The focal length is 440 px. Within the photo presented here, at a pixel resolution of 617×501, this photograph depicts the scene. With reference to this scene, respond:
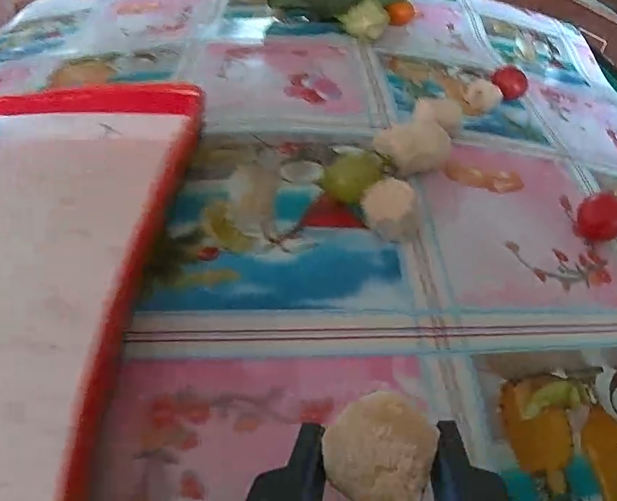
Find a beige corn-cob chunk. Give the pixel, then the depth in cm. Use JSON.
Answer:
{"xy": [377, 456], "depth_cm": 9.0}

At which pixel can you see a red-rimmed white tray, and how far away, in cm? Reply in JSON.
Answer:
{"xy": [143, 229], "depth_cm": 16.1}

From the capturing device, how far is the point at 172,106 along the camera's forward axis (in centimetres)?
23.9

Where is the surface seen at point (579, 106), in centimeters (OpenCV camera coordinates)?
(25.6, -15.3, 36.0)

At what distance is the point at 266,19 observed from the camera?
1.304 feet

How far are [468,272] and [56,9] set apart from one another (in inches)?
22.26

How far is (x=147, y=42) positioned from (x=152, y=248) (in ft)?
0.857

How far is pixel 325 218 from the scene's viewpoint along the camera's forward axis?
0.214 metres

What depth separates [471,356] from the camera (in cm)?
16.8

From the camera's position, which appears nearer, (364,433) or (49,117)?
(364,433)

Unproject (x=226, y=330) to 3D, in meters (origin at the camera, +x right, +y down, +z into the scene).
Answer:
(-0.033, 0.030, 0.169)

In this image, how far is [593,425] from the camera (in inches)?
5.82

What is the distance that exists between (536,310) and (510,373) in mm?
41

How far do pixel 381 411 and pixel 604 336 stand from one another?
0.502ft

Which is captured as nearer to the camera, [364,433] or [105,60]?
[364,433]

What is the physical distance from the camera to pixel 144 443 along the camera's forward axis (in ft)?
0.447

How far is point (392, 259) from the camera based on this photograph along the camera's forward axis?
0.657ft

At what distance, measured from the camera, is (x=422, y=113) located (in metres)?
0.260

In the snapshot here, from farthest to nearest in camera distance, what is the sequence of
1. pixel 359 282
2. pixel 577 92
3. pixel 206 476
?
pixel 577 92, pixel 359 282, pixel 206 476

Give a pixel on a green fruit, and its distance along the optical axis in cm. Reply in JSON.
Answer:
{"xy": [352, 176], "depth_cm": 20.7}
